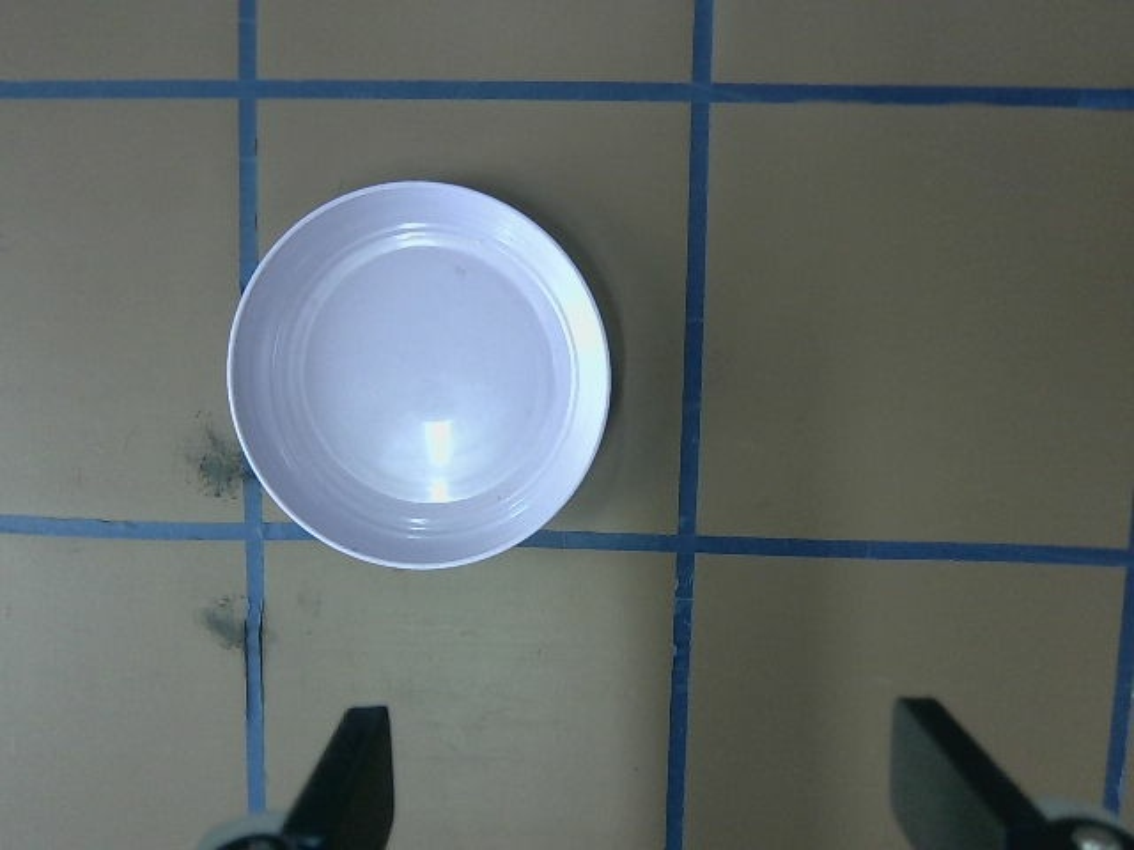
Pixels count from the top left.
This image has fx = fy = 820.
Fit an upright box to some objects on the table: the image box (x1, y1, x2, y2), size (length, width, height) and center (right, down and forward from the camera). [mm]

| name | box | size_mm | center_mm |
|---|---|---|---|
| white plate | [227, 182, 610, 568] | [195, 193, 22] | [-77, -25, 438] |

